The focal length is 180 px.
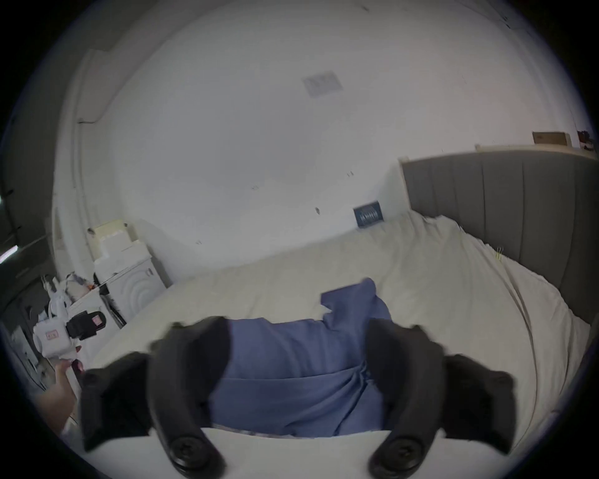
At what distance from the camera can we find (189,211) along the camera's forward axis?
1223 millimetres

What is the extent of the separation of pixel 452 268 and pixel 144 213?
7.126ft

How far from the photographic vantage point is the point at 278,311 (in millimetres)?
548

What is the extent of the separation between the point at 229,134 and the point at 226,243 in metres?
0.791

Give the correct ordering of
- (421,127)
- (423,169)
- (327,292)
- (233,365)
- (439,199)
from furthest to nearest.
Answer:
1. (421,127)
2. (423,169)
3. (439,199)
4. (327,292)
5. (233,365)

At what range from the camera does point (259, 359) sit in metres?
0.377

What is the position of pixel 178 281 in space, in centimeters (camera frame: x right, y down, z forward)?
(-119.8, 41.6, 146.3)

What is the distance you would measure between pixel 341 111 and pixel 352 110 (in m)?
0.071

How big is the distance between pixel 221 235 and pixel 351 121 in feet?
3.920

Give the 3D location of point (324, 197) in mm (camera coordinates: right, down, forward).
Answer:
(157, -266, 1089)

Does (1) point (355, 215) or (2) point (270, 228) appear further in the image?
(2) point (270, 228)

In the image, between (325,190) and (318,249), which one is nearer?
(318,249)

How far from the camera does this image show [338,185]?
1.056 meters

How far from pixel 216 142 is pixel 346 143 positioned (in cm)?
88.7

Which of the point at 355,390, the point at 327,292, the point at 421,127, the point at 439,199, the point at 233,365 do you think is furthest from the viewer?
the point at 421,127

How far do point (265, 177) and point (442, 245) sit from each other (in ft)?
3.370

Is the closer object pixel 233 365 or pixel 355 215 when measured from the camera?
pixel 233 365

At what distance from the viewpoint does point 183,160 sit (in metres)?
1.095

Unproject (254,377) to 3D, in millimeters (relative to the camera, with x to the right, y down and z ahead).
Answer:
(-106, 323, 324)

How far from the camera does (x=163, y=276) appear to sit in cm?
144.1

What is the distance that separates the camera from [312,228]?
3.797 ft

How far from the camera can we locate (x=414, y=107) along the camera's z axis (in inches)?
31.93

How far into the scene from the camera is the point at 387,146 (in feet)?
3.075
